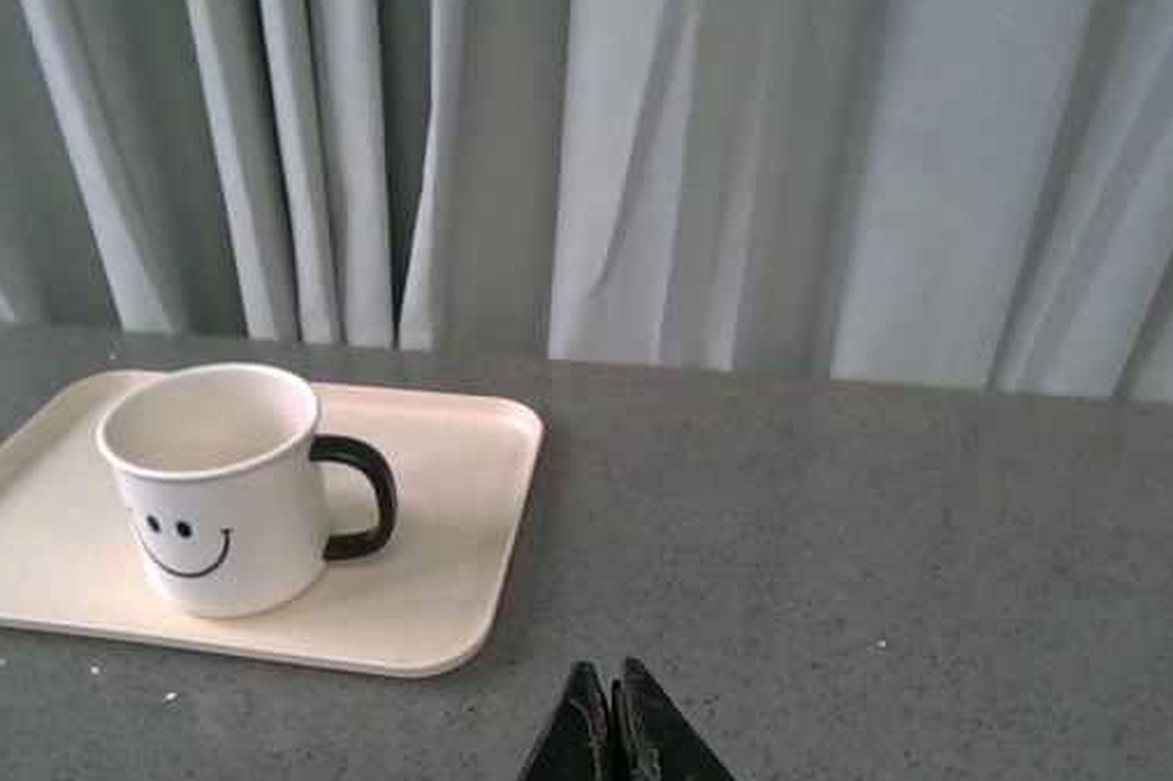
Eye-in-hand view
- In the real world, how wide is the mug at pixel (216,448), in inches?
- 4.1 inches.
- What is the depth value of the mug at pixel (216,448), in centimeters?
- 45.9 centimeters.
